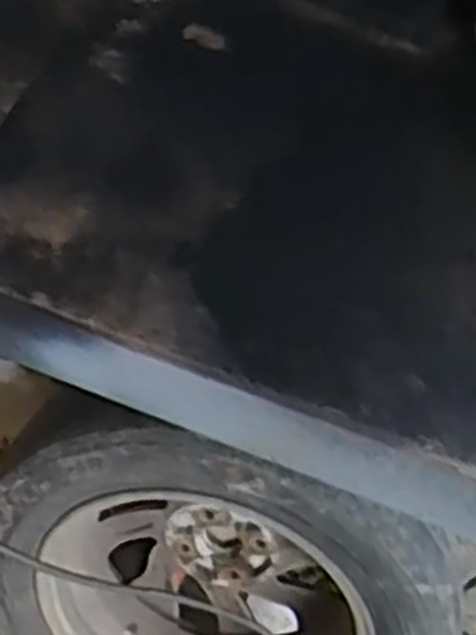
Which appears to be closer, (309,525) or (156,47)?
(156,47)

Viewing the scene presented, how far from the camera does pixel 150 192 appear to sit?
0.474m

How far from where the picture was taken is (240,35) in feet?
1.809

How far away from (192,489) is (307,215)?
49.9cm

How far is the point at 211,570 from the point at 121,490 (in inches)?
10.85

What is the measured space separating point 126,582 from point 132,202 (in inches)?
34.39

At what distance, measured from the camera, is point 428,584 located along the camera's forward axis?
93.1cm

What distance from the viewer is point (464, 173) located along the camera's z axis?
522 millimetres

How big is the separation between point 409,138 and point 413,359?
0.148 metres

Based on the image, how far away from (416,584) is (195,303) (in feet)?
1.925

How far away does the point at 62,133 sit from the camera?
1.578 feet

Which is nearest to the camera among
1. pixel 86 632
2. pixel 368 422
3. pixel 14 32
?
pixel 368 422

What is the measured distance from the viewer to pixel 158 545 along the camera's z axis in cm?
119.9

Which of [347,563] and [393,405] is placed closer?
[393,405]

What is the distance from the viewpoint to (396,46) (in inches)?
22.74

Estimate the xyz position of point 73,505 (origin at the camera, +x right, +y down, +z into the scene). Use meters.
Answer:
(-0.177, 0.201, 0.976)

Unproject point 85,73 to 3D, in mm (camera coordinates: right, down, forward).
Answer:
(-88, -141, 507)

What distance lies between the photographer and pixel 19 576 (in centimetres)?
106.9

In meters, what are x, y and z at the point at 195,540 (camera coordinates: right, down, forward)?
(-0.055, 0.279, 1.153)

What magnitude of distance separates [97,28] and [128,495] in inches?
22.22

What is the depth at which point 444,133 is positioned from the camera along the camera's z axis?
0.536 meters

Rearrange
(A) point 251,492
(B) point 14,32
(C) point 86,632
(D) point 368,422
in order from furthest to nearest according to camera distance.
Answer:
(C) point 86,632 > (A) point 251,492 > (B) point 14,32 > (D) point 368,422
